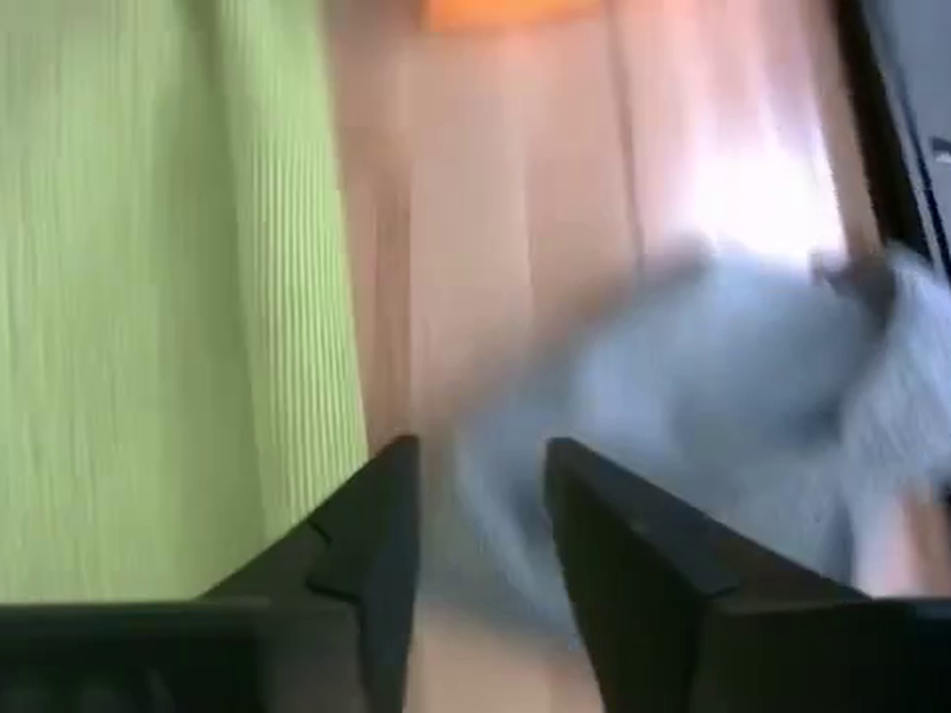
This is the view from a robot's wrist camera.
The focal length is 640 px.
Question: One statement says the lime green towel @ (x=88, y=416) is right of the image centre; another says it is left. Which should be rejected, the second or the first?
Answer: the first

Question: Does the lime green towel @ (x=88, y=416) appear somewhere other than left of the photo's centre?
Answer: no

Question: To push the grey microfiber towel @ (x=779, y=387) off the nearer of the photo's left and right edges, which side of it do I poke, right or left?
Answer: left

